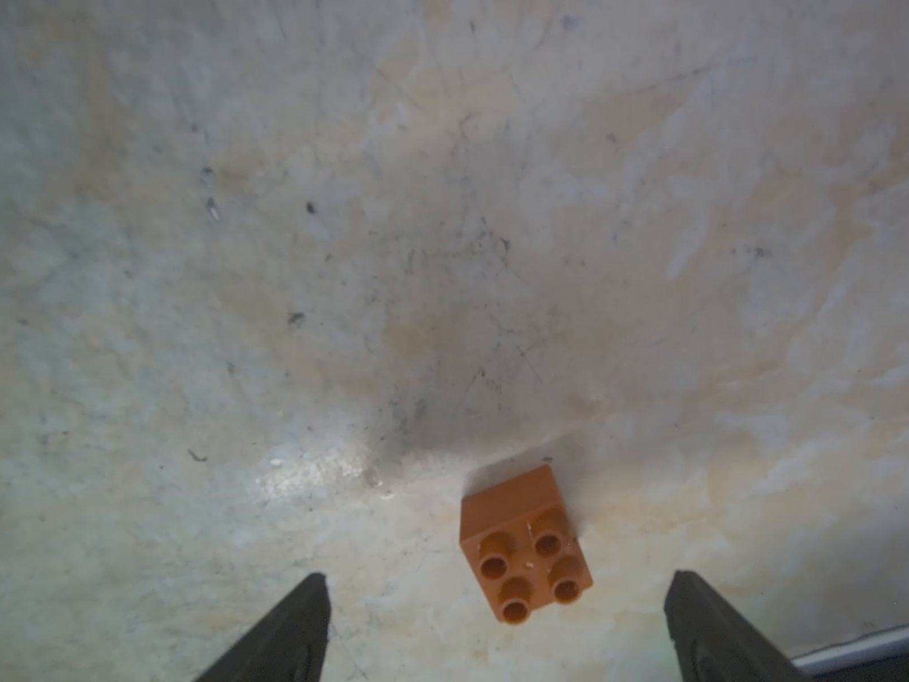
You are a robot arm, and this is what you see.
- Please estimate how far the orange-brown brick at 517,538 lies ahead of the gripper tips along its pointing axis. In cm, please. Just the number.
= 1.4
